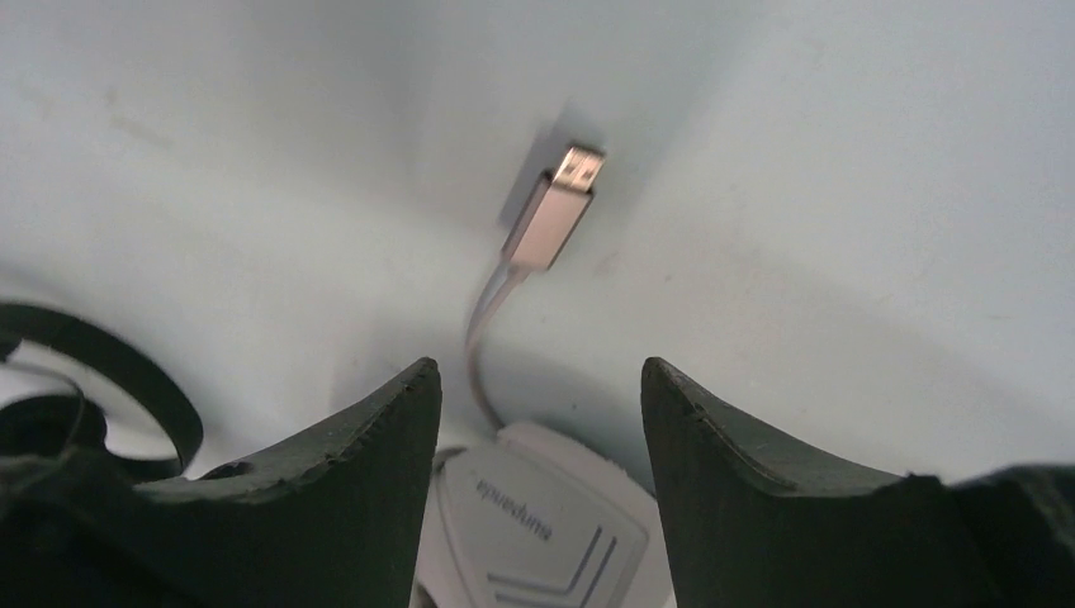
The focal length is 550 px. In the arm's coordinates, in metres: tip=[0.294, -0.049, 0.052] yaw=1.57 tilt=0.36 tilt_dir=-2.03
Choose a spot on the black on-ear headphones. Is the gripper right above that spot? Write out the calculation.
Black on-ear headphones: at (50, 421)
Where the gripper would land: (587, 262)
Error right in the image ≈ -0.380 m
Error up in the image ≈ -0.201 m
Image right, in the arm's axes = (cos(yaw), sin(yaw)) = (cos(1.57), sin(1.57)) = (0.001, 1.000)
Image up, in the arm's axes = (-sin(yaw), cos(yaw)) = (-1.000, 0.001)
Move = error right * image right + error up * image up = -0.380 * (0.001, 1.000) + (-0.201) * (-1.000, 0.001) = (0.201, -0.380) m
Target = tip + move = (0.294, -0.049) + (0.201, -0.380) = (0.495, -0.429) m
Distance to move = sqrt(0.201^2 + (-0.380)^2) = 0.430 m
Lined up (within 0.02 m)? 0.430 >= 0.02, so no
